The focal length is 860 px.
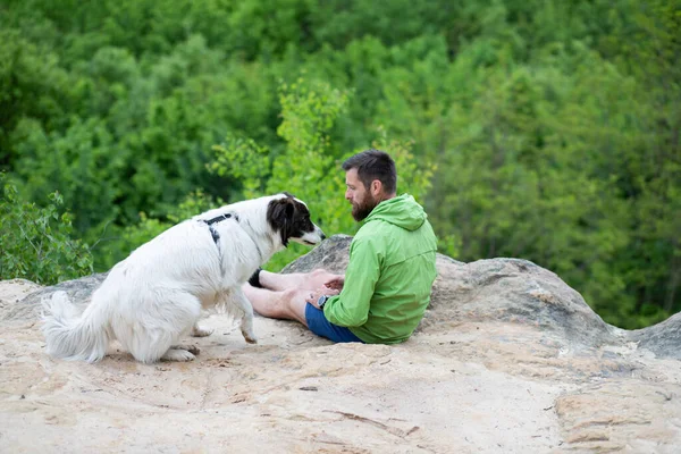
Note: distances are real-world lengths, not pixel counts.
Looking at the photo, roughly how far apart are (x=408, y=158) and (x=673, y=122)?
518 inches

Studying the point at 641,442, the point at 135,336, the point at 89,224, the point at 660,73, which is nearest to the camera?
the point at 641,442

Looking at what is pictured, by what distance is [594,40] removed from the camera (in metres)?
44.3

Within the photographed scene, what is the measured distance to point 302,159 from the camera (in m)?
17.9

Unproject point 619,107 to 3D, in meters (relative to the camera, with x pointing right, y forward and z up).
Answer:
(9.92, 30.62, 4.26)

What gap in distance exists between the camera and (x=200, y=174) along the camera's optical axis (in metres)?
27.2

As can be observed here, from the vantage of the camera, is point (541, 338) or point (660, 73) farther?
point (660, 73)

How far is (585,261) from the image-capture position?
29.0 meters

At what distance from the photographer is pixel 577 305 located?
7957 mm

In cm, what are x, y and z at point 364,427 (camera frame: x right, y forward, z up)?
(15, 543, -126)

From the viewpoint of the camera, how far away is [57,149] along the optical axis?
2795 centimetres

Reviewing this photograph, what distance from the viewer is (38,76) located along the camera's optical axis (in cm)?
3241

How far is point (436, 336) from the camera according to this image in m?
7.33

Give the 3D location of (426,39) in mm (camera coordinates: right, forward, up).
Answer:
(4429, 44469, 9708)

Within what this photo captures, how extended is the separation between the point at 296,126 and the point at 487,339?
11563 mm

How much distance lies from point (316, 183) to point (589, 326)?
36.0 feet

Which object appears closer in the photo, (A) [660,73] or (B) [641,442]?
(B) [641,442]

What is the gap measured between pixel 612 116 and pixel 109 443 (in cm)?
2849

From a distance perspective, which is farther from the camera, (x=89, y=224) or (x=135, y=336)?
(x=89, y=224)

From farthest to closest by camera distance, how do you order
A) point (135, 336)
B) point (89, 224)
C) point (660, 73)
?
1. point (660, 73)
2. point (89, 224)
3. point (135, 336)

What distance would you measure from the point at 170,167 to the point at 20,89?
22.1ft

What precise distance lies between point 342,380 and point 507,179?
25.4 m

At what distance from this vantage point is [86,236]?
23.2 meters
